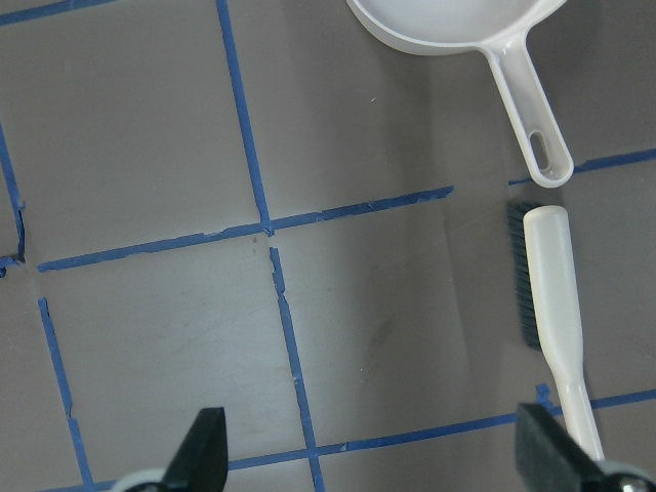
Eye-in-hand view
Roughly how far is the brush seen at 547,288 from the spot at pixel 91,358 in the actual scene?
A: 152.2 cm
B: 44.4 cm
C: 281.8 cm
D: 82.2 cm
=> B
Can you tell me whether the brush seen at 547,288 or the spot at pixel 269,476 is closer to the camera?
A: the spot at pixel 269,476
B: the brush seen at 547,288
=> B
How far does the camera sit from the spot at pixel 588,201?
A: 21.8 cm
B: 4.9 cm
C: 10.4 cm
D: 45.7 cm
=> D
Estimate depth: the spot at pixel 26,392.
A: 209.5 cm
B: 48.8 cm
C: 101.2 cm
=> B
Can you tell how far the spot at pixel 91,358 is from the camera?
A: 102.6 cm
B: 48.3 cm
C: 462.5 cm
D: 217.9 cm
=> B
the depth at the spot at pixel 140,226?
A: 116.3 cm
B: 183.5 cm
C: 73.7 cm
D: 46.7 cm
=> D
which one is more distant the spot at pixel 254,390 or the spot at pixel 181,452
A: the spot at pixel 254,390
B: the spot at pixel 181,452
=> A
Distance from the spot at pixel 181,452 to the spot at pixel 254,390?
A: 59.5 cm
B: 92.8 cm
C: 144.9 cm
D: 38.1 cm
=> D
